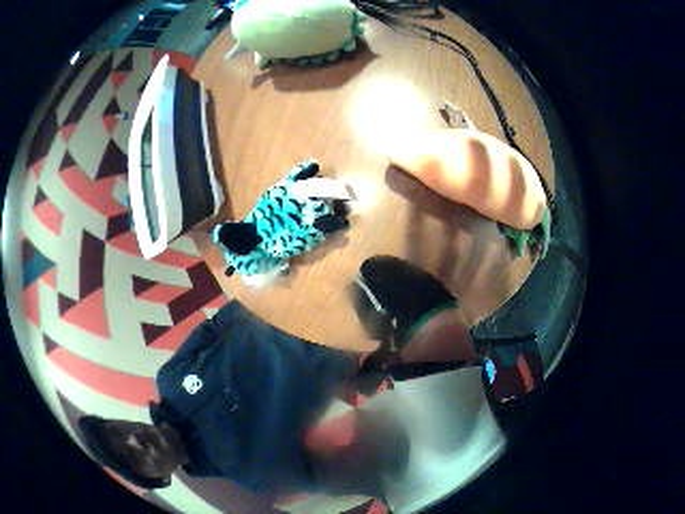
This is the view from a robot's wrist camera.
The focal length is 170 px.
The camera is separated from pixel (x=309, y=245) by 14.8 centimeters.
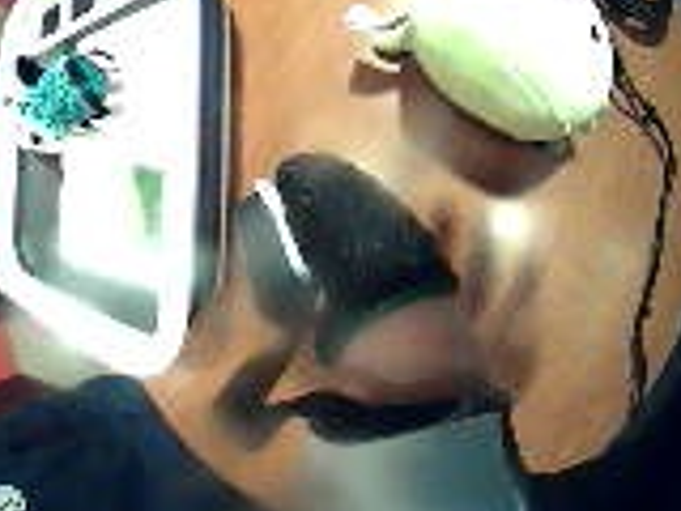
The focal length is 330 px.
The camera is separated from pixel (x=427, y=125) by 23.9 centimeters.
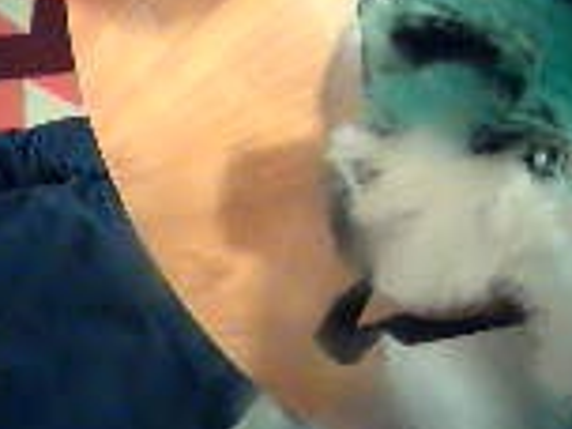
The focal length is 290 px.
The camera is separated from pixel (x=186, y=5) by 8.2 centimeters.
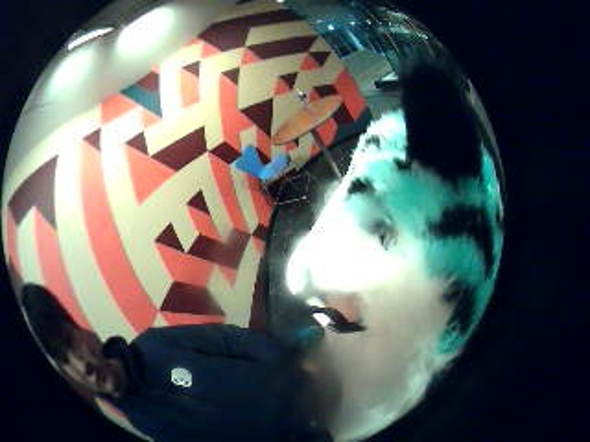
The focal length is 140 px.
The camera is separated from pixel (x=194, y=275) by 98.2 centimeters.
